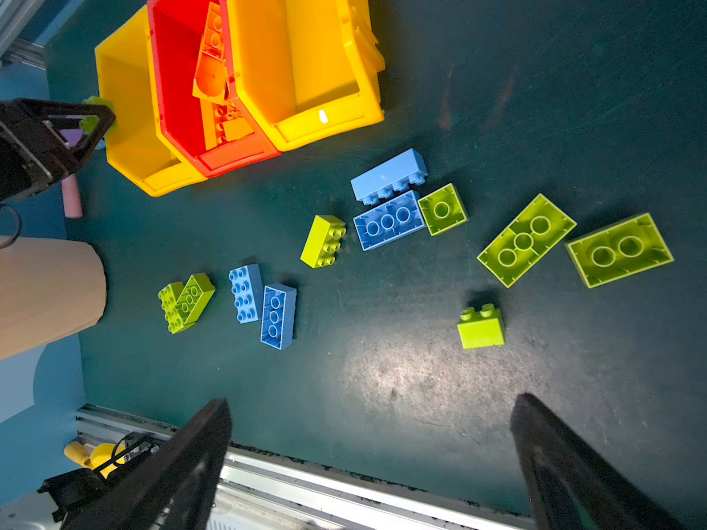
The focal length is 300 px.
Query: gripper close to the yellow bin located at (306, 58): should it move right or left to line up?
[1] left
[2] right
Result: 1
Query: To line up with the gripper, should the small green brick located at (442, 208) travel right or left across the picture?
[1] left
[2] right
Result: 1
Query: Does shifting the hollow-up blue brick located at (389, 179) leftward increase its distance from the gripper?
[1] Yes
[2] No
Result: 2
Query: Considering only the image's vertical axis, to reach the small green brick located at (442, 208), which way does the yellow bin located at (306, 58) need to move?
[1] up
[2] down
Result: 2
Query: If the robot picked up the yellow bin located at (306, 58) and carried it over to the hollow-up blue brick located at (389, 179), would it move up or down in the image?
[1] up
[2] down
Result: 2
